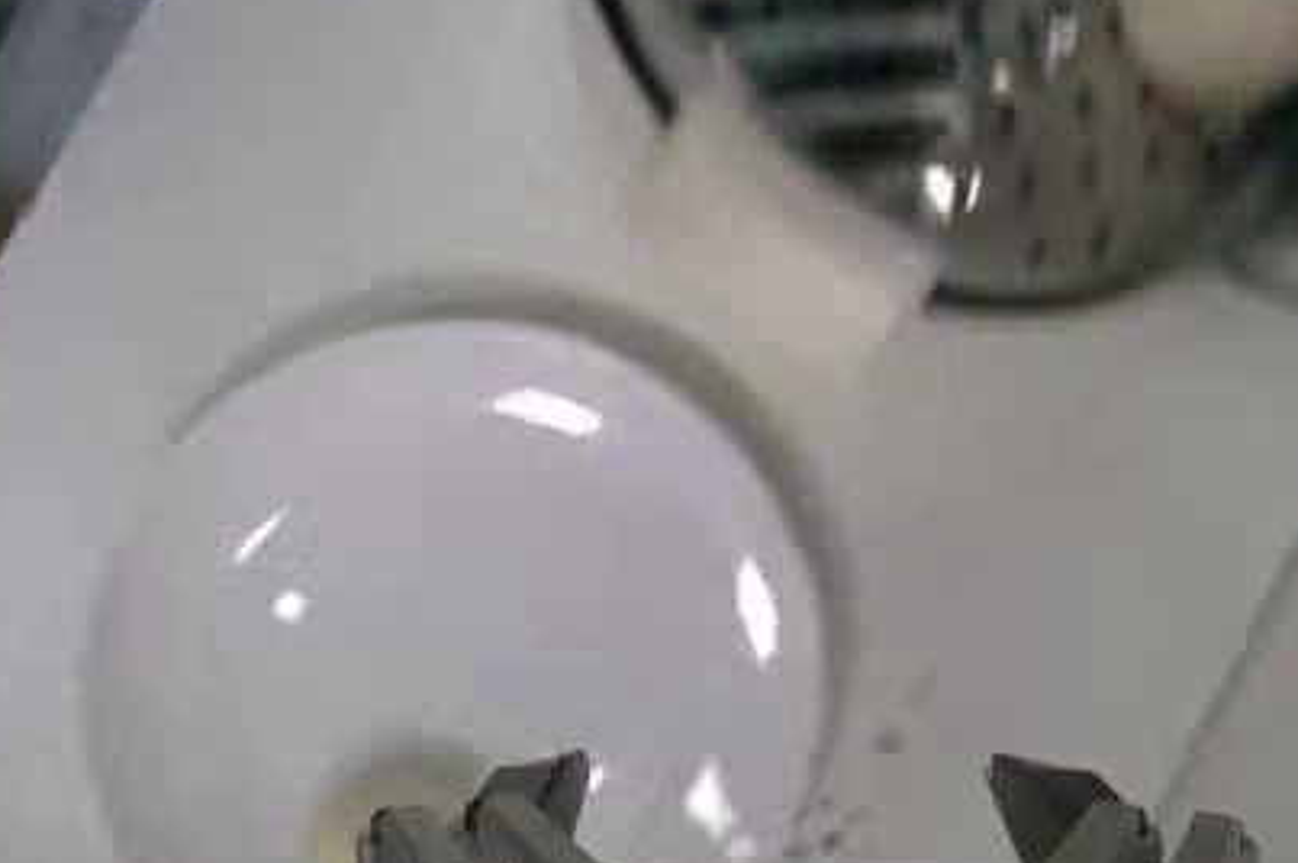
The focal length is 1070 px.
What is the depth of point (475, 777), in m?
0.478
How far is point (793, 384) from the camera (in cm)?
49.5
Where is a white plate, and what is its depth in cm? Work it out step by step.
Position in the image: (462, 568)
Endpoints: (106, 793), (778, 506)
Span in pixels = √((778 − 106)² + (793 − 506)²) = 731 px
True span ≈ 30.8 cm
Distance = focal length × true span ÷ span in pixels = 1070 × 30.8 ÷ 731 = 45.1 cm
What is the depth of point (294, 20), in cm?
44.9
